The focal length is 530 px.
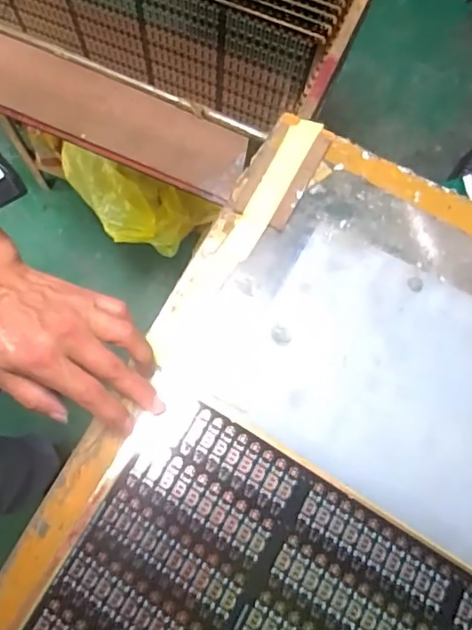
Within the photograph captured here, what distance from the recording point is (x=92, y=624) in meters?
0.375

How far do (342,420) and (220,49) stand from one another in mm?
507

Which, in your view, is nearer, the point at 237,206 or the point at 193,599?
the point at 193,599

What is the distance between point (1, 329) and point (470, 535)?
36.7 cm

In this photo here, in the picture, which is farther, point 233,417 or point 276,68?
point 276,68

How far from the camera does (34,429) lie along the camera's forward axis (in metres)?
1.182

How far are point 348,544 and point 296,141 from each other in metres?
0.325

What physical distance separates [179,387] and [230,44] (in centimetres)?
46.8

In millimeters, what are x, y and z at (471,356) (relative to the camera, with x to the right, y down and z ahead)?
(184, 28, 454)

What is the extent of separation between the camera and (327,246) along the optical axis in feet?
1.517

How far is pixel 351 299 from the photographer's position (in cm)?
45.5

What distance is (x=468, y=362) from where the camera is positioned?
453mm

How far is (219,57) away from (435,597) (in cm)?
63.4

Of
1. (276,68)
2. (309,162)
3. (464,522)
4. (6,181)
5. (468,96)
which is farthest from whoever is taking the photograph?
(468,96)

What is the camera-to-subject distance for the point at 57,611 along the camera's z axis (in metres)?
0.374

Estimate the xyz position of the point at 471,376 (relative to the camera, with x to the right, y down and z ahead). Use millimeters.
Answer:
(181, 44, 450)

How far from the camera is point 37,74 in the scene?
0.852 metres

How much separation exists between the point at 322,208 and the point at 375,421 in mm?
179

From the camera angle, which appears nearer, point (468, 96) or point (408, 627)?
point (408, 627)

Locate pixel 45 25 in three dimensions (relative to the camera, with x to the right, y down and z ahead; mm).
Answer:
(-307, -469, 777)

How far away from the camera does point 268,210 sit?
45.7 cm

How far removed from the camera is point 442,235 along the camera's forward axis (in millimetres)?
467

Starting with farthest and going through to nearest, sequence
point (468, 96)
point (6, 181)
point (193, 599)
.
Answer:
point (468, 96), point (193, 599), point (6, 181)
